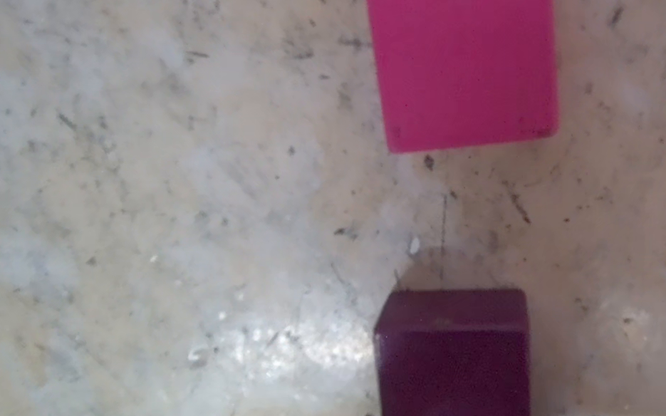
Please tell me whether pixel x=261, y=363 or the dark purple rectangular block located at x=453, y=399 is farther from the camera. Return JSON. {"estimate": "pixel x=261, y=363"}
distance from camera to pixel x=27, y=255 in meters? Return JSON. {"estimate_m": 0.126}
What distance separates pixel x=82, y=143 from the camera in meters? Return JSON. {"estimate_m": 0.115}
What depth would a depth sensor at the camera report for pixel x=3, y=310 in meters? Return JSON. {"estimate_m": 0.132}
